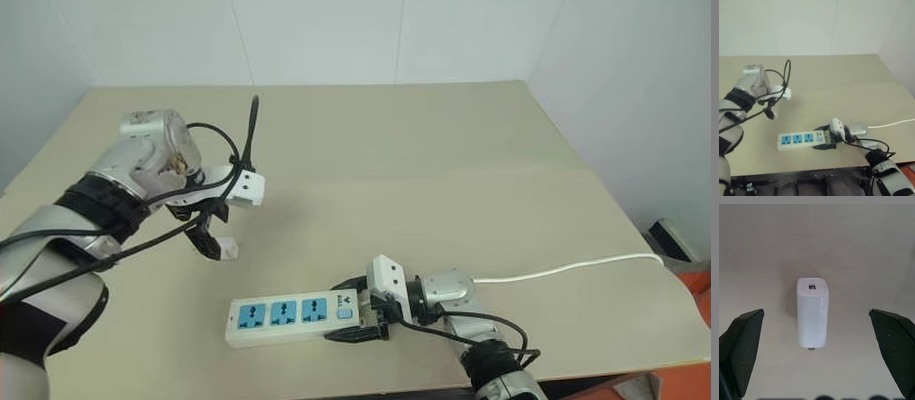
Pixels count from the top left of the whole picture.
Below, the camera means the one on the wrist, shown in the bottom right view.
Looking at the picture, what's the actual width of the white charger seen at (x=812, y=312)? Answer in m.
0.022 metres
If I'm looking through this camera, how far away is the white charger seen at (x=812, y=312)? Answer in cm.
11.7 centimetres
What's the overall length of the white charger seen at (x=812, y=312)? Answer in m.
0.058 metres
